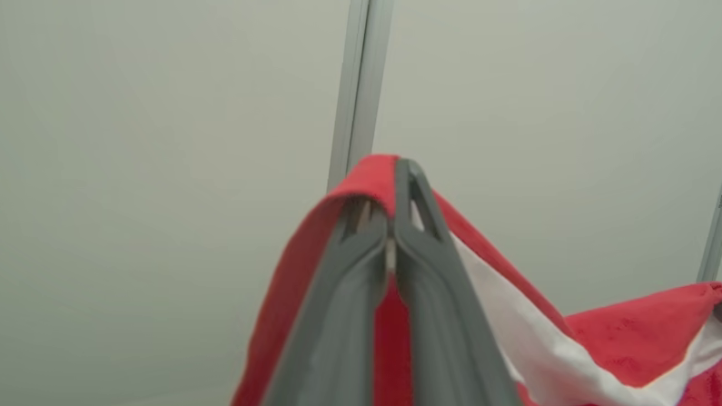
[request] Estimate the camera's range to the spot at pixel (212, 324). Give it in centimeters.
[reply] 71.4 cm
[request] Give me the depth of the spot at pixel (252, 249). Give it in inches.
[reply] 27.6 in
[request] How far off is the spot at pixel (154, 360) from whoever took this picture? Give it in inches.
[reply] 27.3 in
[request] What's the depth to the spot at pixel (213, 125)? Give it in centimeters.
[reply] 59.3 cm
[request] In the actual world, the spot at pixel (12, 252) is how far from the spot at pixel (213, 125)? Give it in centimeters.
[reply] 28.3 cm
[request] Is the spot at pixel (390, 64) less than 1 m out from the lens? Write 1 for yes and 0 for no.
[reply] 1
